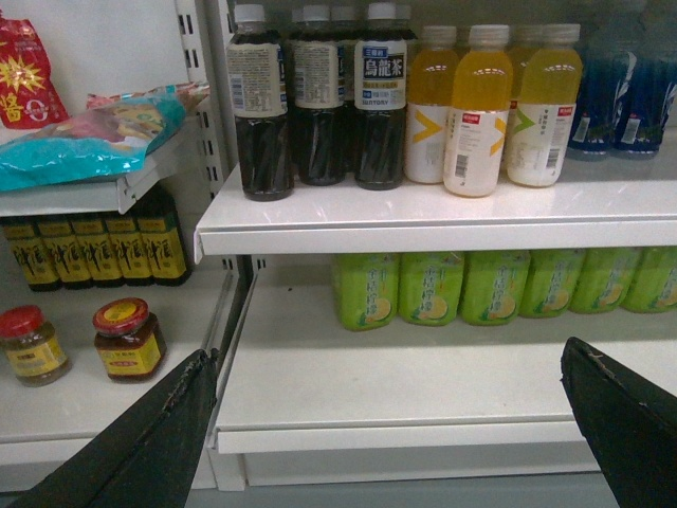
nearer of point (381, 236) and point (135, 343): point (381, 236)
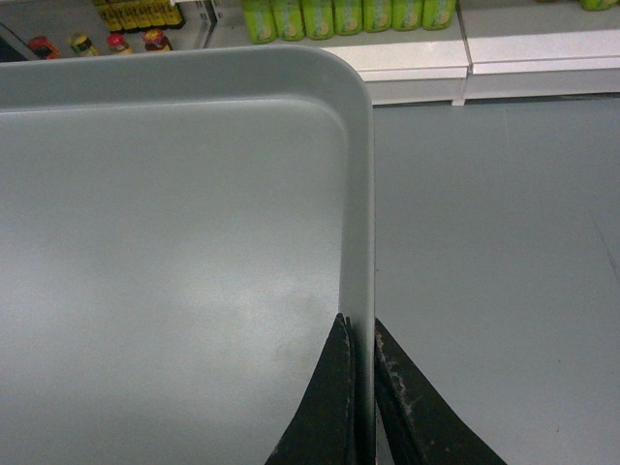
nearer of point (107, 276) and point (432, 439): point (432, 439)
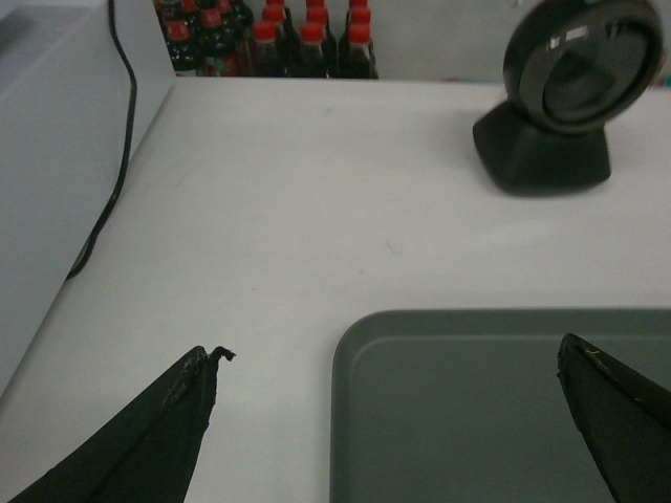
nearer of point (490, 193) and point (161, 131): point (490, 193)
